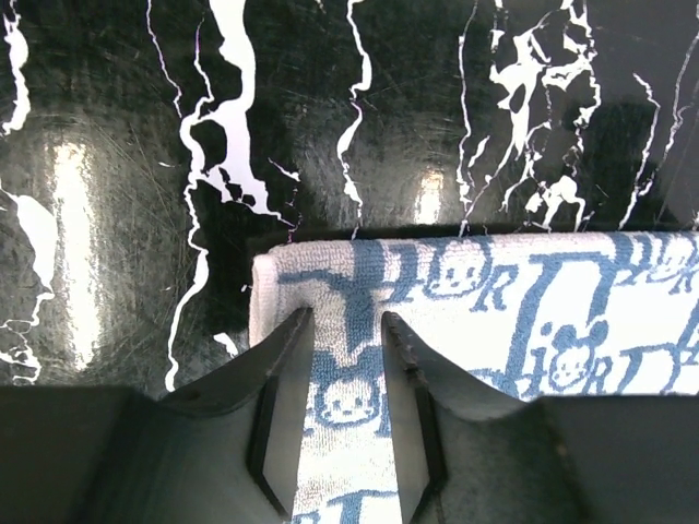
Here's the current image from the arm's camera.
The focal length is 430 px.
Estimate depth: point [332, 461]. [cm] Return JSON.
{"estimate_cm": 17.2}
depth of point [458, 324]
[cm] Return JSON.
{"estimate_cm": 16.7}
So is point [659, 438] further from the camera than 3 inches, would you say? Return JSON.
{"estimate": false}
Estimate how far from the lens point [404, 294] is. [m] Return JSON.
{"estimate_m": 0.154}
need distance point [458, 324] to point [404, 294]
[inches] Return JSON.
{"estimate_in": 1.2}
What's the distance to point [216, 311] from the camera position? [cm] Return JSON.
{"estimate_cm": 14.3}
